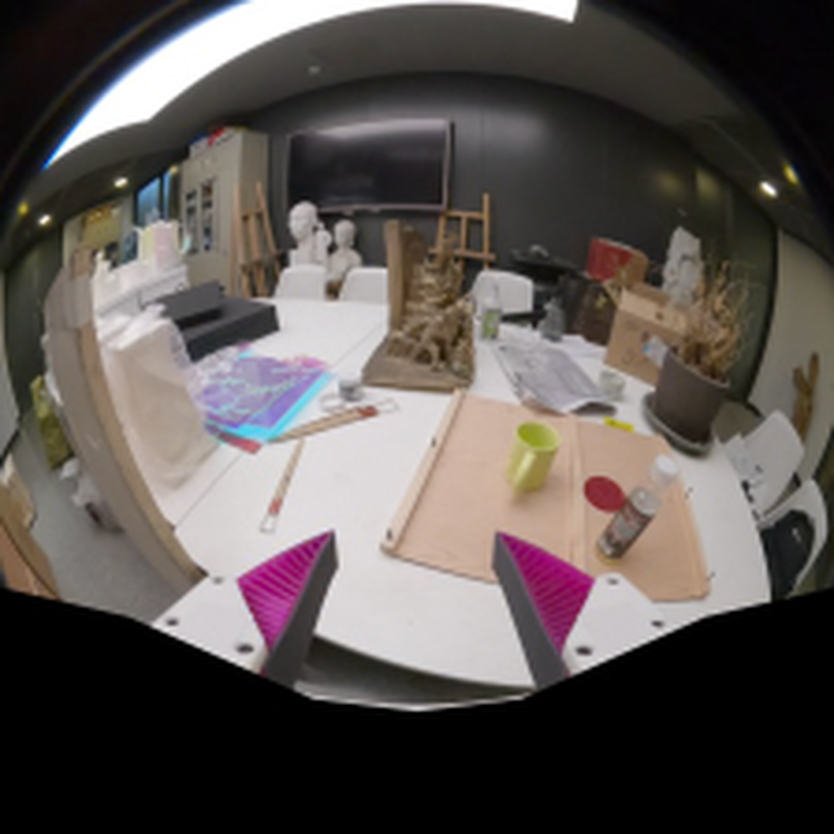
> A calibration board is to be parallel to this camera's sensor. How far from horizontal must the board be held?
roughly 55°
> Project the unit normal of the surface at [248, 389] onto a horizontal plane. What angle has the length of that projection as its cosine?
roughly 89°
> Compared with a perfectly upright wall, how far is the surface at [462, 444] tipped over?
roughly 90°
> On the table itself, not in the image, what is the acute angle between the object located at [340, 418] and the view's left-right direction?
roughly 31°
